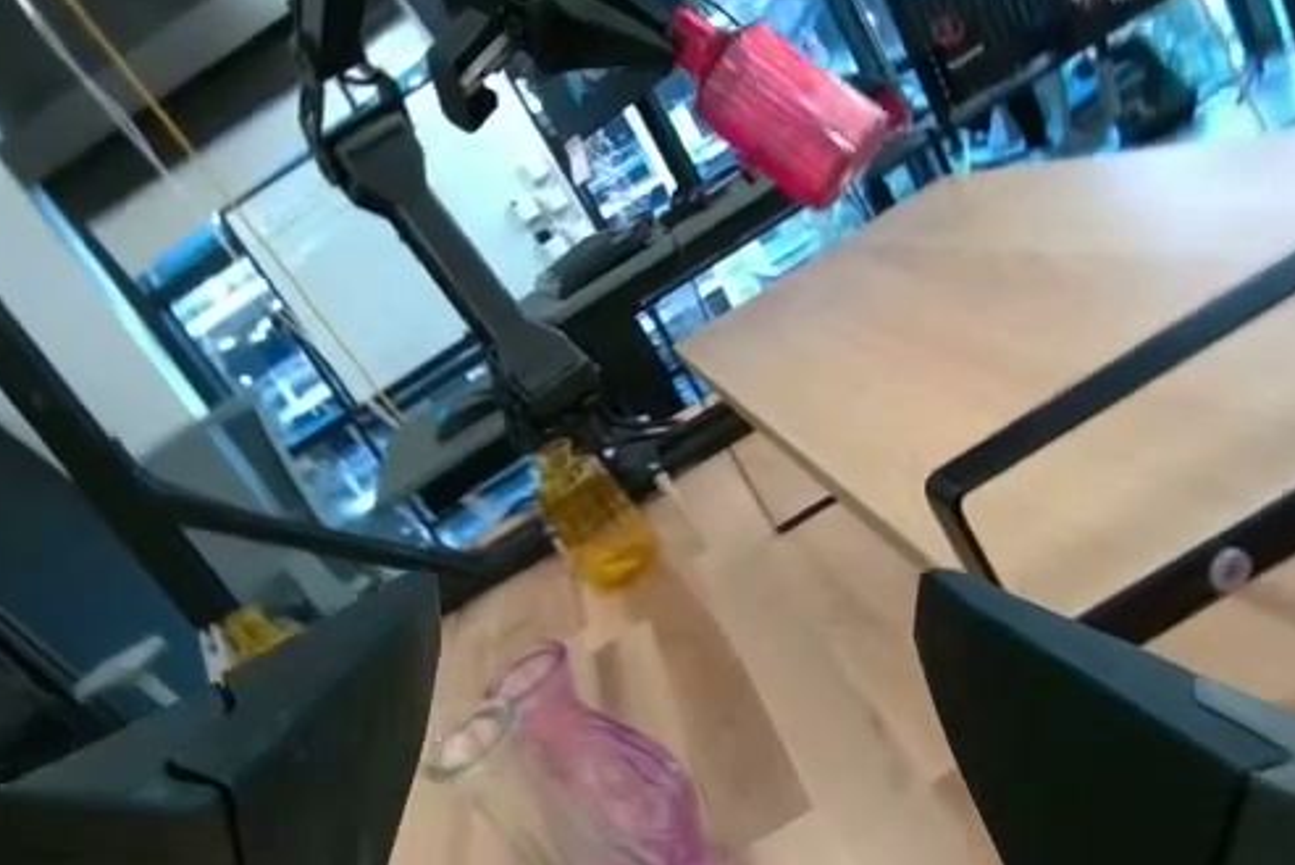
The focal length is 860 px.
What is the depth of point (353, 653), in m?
0.079
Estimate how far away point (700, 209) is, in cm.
125.2
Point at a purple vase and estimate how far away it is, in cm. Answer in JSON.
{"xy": [602, 761], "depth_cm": 32.7}
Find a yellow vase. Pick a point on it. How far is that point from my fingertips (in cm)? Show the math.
Where the fingertips would meet: at (689, 604), depth ≈ 10.9 cm
Yellow vase: at (597, 521), depth ≈ 64.4 cm
Ahead = object depth - fingertip depth = 64.4 - 10.9 = 53.5 cm
Right of the fingertips ≈ -1.7 cm
Down from the fingertips ≈ 2.8 cm
Distance = √(ahead² + right² + down²) = √(53.5² + (-1.7)² + 2.8²) = 53.6 cm
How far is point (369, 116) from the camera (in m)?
0.710
